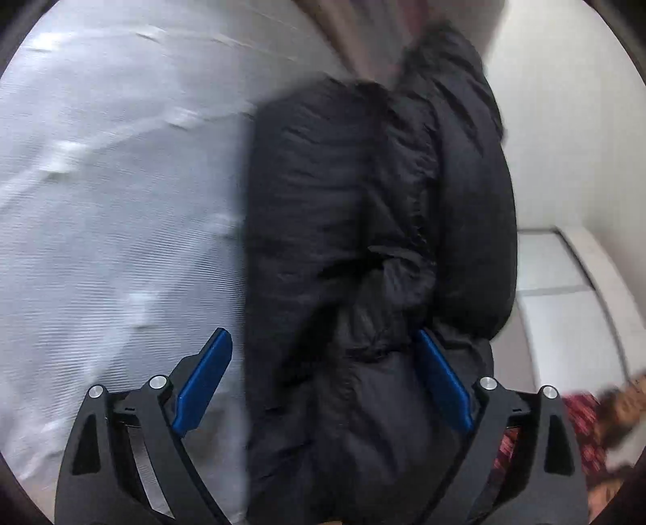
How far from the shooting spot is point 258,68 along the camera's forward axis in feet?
0.660

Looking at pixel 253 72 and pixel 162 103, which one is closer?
pixel 162 103

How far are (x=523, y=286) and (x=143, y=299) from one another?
2.066 m

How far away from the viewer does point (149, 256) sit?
111 millimetres

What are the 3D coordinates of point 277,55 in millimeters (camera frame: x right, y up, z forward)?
(-57, 269, 236)

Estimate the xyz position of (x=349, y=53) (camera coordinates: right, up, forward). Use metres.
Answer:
(0.067, 0.502, 0.435)

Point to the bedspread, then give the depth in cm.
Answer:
(113,194), 8.9 cm

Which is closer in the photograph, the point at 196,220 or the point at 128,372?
the point at 128,372

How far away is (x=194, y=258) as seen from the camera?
5.50 inches

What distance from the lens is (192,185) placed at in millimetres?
140

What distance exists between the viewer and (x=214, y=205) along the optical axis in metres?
0.156

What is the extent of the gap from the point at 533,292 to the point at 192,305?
6.700 ft

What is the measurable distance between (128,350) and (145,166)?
0.327 ft

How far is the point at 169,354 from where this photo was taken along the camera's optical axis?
11.6 centimetres

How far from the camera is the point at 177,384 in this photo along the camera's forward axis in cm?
6.7

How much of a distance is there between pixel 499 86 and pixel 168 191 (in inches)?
88.59

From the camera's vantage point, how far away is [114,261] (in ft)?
0.297

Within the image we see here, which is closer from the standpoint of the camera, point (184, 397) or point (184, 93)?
point (184, 397)
